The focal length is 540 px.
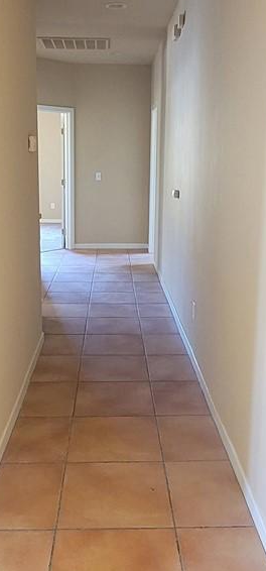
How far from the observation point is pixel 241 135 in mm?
2240

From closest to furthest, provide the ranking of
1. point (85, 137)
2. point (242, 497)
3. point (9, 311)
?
point (242, 497)
point (9, 311)
point (85, 137)

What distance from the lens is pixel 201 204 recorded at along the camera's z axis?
10.7 feet

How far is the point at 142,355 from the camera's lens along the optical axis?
3.79 meters

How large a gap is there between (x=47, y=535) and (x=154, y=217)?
4.99m

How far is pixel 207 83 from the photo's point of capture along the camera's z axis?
302cm

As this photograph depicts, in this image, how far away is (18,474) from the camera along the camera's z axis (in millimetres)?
2384

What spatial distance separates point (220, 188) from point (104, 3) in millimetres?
2785

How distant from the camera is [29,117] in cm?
316

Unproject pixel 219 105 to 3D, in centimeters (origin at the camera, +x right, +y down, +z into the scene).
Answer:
(43, -91, 269)

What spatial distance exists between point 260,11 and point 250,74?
23cm

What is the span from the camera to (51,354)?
3781 millimetres

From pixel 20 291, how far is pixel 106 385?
780 millimetres

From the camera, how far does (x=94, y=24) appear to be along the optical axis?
5261 millimetres

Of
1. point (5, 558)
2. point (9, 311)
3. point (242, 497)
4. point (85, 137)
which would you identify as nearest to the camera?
point (5, 558)

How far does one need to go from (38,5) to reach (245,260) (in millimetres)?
3606

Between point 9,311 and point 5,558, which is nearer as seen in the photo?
point 5,558

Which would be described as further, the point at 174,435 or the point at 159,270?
the point at 159,270

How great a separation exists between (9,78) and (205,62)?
1185 mm

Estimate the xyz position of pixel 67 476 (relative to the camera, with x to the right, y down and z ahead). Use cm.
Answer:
(-28, 81, 238)

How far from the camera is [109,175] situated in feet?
25.0

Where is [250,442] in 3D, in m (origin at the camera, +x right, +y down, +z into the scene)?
(0.46, 0.60, 2.19)

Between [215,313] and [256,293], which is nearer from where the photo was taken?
[256,293]
